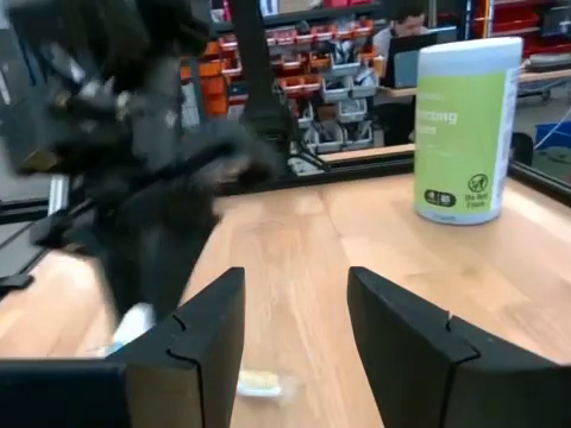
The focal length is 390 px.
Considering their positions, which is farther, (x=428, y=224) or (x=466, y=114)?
(x=428, y=224)

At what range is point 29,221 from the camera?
68.3 cm

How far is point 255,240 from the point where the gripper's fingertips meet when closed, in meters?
0.416

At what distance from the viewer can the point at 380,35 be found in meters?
2.145

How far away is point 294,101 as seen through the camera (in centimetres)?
227.9

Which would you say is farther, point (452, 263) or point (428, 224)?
point (428, 224)

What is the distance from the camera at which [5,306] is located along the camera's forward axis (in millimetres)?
426

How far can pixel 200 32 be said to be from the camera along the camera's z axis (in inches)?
11.46

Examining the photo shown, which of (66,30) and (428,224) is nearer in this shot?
(66,30)

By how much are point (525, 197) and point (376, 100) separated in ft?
6.143

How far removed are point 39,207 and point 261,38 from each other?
0.506 metres

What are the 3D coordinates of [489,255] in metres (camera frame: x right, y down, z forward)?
(0.223, 0.045, 0.437)

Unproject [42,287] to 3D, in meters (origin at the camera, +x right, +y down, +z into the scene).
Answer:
(-0.305, 0.092, 0.458)

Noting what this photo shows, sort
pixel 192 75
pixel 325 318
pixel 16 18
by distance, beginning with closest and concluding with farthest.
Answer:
1. pixel 16 18
2. pixel 325 318
3. pixel 192 75

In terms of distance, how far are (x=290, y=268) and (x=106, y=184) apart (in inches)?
10.43

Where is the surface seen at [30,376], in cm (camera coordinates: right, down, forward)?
(-2.3, 1.5, 3.3)

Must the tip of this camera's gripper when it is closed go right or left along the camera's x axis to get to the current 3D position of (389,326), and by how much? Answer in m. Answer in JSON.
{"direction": "right", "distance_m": 0.018}

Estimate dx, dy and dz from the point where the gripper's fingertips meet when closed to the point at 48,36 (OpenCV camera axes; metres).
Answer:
(-0.132, -0.116, 0.090)

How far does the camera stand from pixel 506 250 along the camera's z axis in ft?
1.455

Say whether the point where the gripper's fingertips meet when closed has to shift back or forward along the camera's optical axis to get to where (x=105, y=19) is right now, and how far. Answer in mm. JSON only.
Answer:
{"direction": "forward", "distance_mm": 97}

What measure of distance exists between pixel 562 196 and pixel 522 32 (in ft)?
15.385

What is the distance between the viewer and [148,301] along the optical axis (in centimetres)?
20.8

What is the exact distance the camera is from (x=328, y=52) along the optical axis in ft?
7.048

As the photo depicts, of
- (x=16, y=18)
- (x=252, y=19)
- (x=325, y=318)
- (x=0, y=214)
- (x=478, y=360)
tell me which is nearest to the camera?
(x=478, y=360)

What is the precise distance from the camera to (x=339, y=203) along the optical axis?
0.613 m

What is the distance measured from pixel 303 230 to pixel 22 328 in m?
0.355

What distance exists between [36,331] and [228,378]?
1.299 feet
